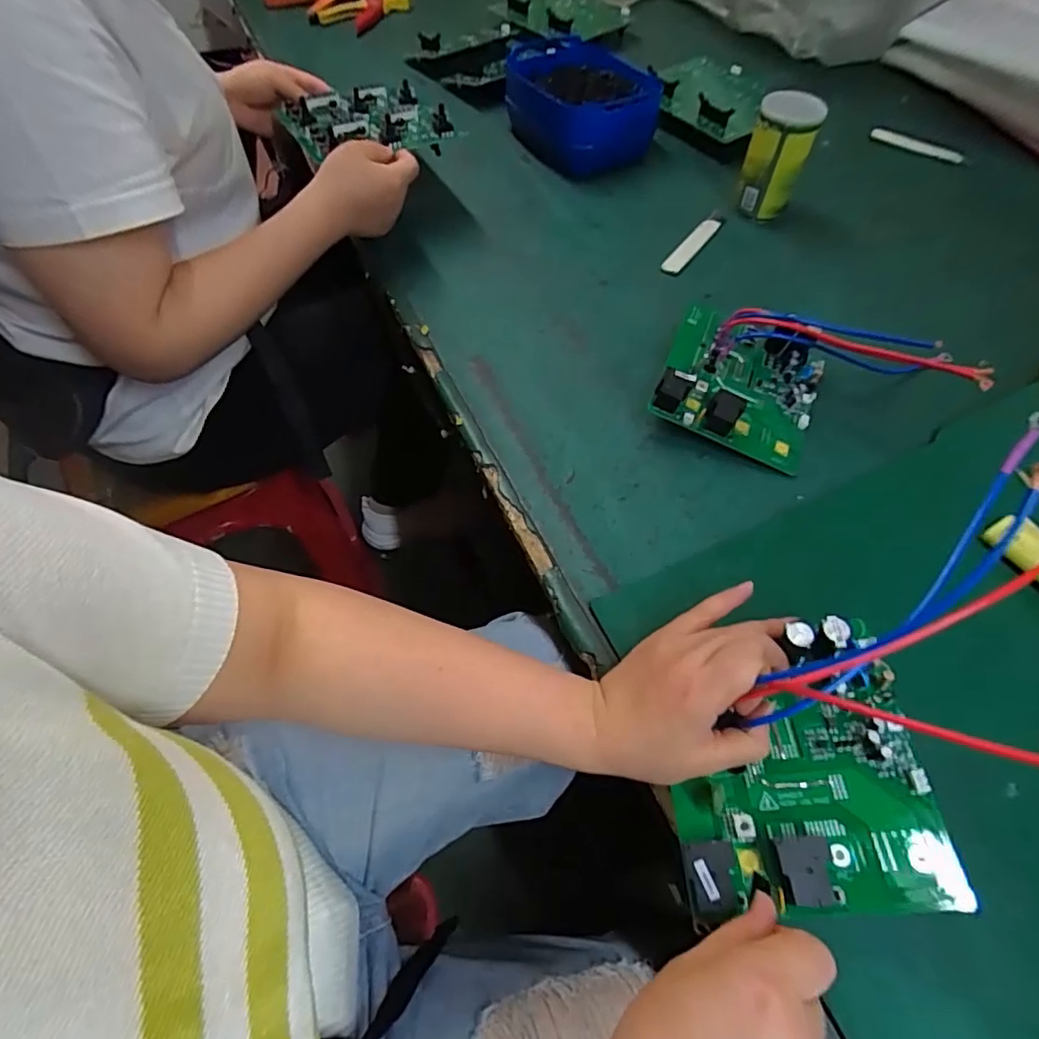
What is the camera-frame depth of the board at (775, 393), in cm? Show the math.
Opposite edges: (677, 328), (992, 386)
Real size parallel to the image plane ≈ 27.8 cm
Apparent size = √((992 - 677)² + (386 - 328)²) = 320 px
Focal length ≈ 570 px
Depth = focal length × real size / apparent size = 570 × 27.8 / 320 = 49.5 cm
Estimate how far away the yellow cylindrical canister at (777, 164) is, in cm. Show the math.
Opposite edges: (802, 91), (745, 215)
Real size parallel to the image plane ≈ 15.5 cm
Apparent size = √((802 - 745)² + (215 - 91)²) = 136 px
Depth = focal length × real size / apparent size = 570 × 15.5 / 136 = 65.0 cm
